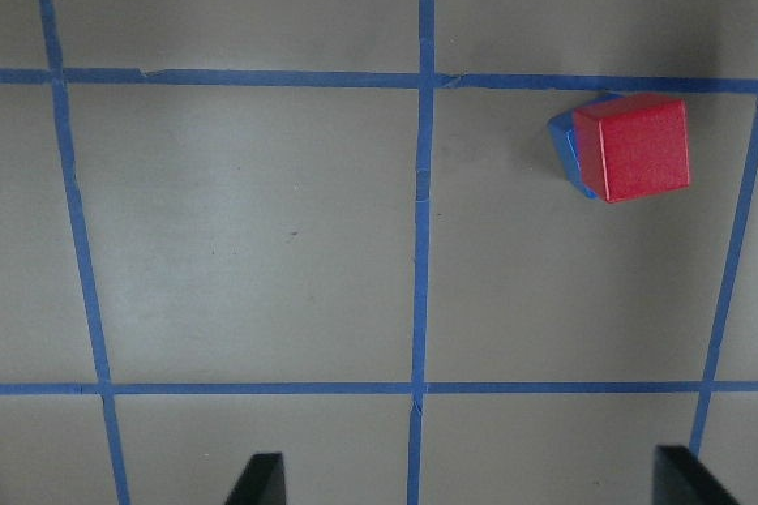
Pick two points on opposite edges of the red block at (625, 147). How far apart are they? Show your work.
Real span ≈ 6.1 cm
Endpoints: (579, 157), (686, 136)
Span in the image = √((686 - 579)² + (157 - 136)²) = 109 px
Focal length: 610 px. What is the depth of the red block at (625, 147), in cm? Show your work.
Depth = focal length × real span / span in the image = 610 × 6.1 / 109 = 34.1 cm
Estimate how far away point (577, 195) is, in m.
0.441
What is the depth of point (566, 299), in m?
0.467
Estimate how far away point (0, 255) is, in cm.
43.8
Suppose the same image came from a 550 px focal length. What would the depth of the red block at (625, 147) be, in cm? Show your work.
Depth = focal length × real span / span in the image = 550 × 6.1 / 109 = 30.8 cm
